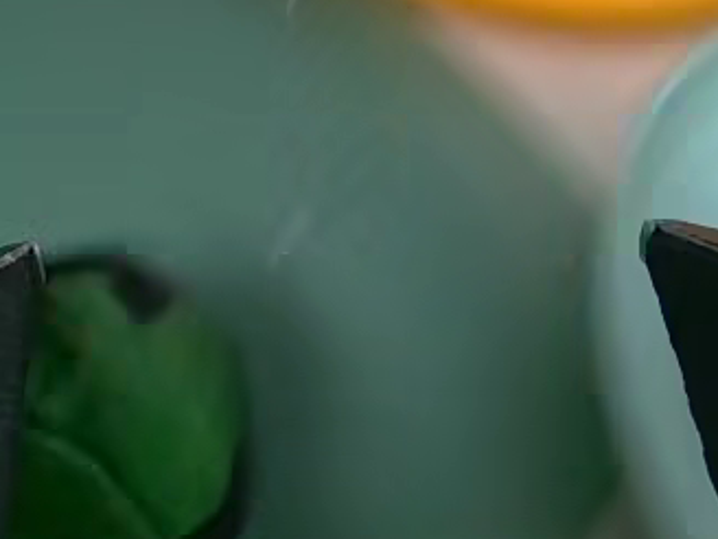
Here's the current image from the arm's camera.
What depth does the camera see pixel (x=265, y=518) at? 14.6 cm
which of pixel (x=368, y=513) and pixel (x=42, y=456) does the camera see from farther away Pixel (x=368, y=513)
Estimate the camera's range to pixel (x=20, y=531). 9.5 cm
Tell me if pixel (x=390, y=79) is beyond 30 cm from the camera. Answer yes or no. No
